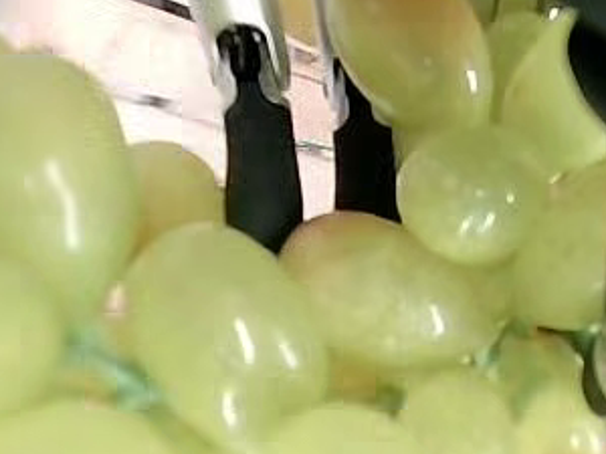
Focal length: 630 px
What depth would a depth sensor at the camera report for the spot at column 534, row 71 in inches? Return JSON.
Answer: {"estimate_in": 5.0}
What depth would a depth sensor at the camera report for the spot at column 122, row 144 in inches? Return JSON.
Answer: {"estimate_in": 4.2}
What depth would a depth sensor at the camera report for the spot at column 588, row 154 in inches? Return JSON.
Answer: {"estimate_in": 4.7}
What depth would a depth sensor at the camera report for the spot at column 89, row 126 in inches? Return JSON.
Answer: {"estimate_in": 4.0}
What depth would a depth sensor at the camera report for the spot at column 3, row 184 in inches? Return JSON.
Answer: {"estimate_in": 3.7}
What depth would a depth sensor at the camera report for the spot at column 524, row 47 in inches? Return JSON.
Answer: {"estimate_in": 5.2}
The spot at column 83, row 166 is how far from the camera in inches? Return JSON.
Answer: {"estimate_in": 3.8}
